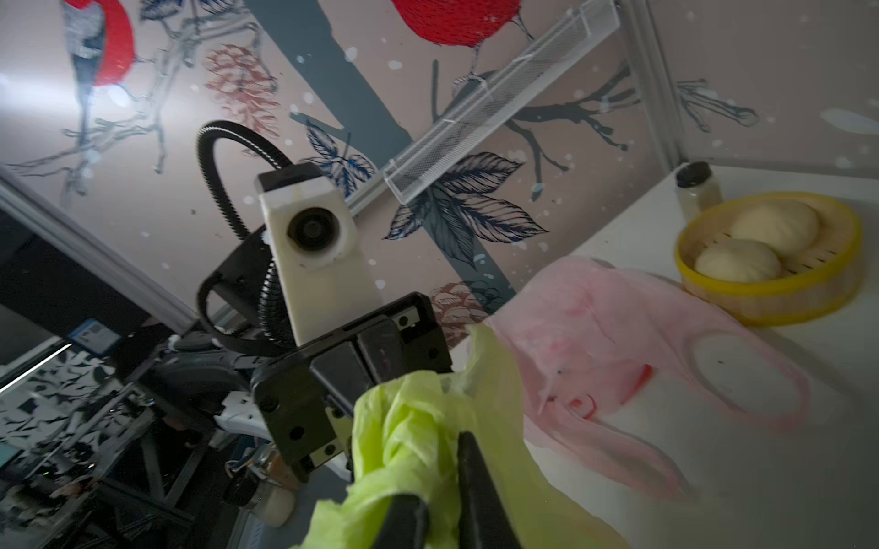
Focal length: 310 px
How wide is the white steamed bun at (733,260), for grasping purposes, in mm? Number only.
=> 53
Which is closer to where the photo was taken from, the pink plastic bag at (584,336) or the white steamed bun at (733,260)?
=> white steamed bun
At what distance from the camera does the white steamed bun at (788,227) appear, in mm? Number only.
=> 369
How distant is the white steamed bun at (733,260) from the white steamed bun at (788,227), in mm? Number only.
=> 75
